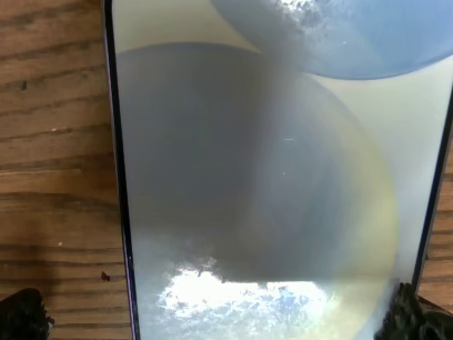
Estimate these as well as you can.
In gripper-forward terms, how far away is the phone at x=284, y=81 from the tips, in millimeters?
7 mm
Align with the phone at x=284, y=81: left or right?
right
